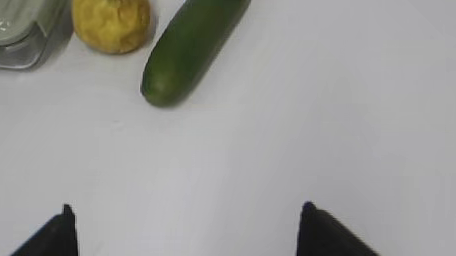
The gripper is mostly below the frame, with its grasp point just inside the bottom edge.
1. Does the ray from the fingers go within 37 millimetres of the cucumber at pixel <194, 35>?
yes
